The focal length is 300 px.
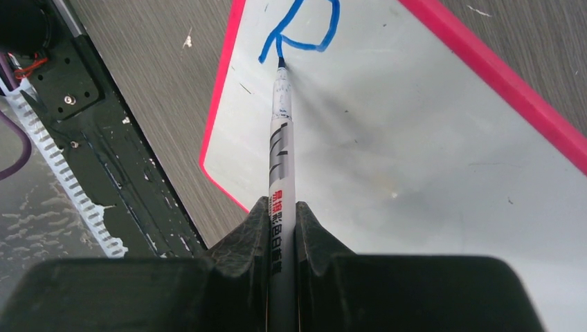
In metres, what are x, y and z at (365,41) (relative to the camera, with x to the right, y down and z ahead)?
(0.027, -0.047, 0.108)

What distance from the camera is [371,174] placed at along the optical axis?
16.1 cm

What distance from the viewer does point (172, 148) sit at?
34.9 centimetres

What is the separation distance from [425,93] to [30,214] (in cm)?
48.4

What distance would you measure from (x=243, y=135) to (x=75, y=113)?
25.4 cm

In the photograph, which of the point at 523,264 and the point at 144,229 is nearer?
the point at 523,264

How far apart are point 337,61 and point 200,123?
248 mm

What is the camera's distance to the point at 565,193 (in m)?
0.104

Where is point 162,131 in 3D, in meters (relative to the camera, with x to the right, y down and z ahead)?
(-0.148, -0.044, 0.346)

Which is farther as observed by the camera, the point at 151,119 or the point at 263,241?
the point at 151,119

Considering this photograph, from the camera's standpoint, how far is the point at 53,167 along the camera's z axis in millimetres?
368

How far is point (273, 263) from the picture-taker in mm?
100

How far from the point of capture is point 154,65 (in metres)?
0.329

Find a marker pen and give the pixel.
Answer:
(282, 138)

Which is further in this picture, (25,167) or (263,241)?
(25,167)

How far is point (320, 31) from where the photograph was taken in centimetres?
11.7

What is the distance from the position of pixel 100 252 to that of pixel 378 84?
1.367ft

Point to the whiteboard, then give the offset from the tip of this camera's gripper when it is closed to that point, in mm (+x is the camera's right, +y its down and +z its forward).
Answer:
(415, 138), offset (56, -31, -23)

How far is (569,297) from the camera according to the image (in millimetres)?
137
